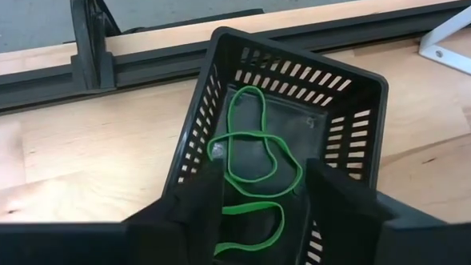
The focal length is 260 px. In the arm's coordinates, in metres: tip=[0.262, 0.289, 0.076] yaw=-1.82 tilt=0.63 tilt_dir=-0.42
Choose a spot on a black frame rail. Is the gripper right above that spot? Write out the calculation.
Black frame rail: at (104, 75)
Where the gripper would land: (244, 179)
Error right in the image: about -0.095 m
Error up in the image: about 0.064 m
Image right, in the arm's axes = (cos(yaw), sin(yaw)) = (cos(-1.82), sin(-1.82)) = (-0.247, -0.969)
Image up, in the arm's axes = (-sin(yaw), cos(yaw)) = (0.969, -0.247)
Move = error right * image right + error up * image up = -0.095 * (-0.247, -0.969) + 0.064 * (0.969, -0.247) = (0.085, 0.076) m
New position = tip + move = (0.262, 0.289) + (0.085, 0.076) = (0.347, 0.365) m
Distance to move = sqrt(0.085^2 + 0.076^2) = 0.114 m
Lined up (within 0.02 m)? 0.114 >= 0.02, so no
